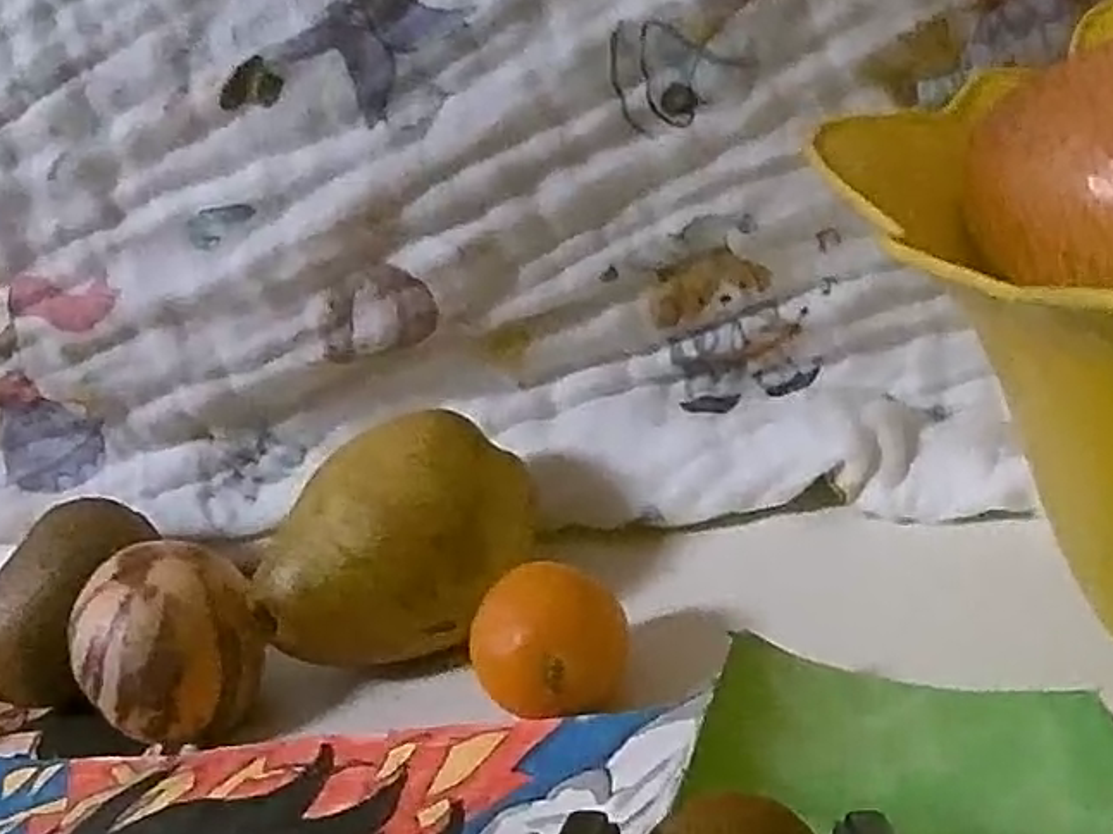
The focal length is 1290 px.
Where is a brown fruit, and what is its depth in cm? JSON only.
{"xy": [171, 643], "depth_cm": 27.5}
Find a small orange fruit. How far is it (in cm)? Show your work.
Pixel: (543, 628)
Endpoints: (475, 623), (627, 661)
Size in the image = sqrt((627 - 475)**2 + (661 - 623)**2) = 157 px
Physical size ~ 3.2 cm
Depth = focal length * physical size / size in the image = 1290 * 3.2 / 157 = 26.3 cm
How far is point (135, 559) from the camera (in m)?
0.28
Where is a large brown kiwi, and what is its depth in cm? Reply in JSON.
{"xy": [26, 603], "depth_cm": 30.7}
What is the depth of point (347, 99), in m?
0.29
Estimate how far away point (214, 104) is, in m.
0.29
